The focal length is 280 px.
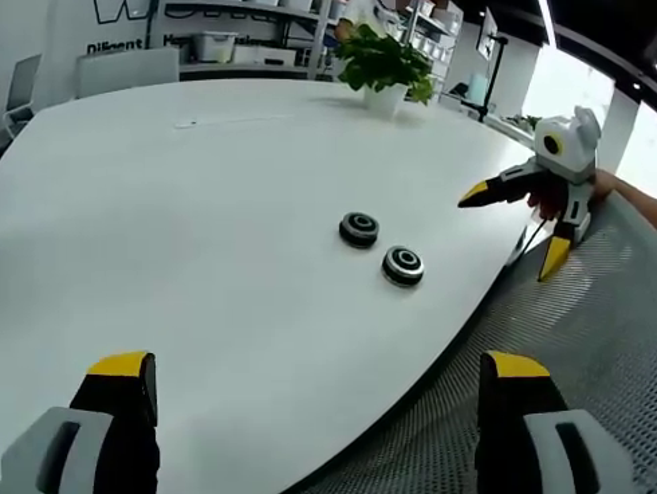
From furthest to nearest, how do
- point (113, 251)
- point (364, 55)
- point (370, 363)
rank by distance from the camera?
1. point (364, 55)
2. point (113, 251)
3. point (370, 363)

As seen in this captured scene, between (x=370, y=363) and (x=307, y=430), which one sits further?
(x=370, y=363)

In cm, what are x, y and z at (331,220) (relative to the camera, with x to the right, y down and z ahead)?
(0.4, -3.1, 33.3)

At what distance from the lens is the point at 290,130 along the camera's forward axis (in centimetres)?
56.0

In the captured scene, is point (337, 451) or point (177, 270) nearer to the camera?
point (337, 451)

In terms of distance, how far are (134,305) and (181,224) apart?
0.366 feet

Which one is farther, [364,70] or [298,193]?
[364,70]

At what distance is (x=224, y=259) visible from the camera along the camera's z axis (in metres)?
0.25

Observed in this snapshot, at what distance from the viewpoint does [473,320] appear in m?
0.28

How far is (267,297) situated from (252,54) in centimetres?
262.2

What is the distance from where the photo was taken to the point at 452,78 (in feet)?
14.75

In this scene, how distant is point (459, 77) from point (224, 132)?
5767 millimetres

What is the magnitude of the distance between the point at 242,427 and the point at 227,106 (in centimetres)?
73.0

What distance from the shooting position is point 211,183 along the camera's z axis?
0.35m

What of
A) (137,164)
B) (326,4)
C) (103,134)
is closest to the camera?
(137,164)

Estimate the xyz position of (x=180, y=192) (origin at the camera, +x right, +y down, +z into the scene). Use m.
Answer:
(-0.187, -0.066, 0.319)

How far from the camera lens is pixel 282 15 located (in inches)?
75.77

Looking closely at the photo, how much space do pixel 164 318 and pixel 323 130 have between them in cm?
53.6

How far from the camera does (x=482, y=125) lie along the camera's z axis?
1493 mm

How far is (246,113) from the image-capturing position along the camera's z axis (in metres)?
0.62

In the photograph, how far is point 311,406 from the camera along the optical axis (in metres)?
0.17

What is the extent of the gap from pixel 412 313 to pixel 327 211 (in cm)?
16.5

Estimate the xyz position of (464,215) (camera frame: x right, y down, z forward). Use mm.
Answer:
(220, -48, 421)
